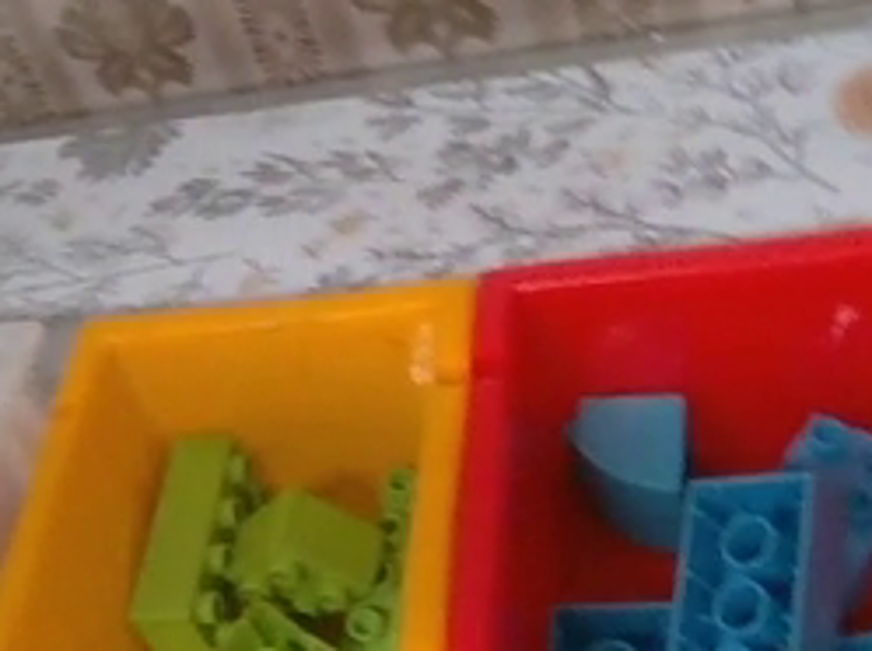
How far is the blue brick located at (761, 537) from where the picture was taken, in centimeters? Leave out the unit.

32.3

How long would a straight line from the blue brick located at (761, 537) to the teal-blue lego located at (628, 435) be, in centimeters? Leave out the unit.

5.2

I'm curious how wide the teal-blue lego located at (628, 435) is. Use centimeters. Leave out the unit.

2.8

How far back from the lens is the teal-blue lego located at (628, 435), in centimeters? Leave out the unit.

36.7

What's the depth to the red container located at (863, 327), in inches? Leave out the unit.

13.4

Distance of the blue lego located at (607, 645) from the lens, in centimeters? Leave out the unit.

33.6

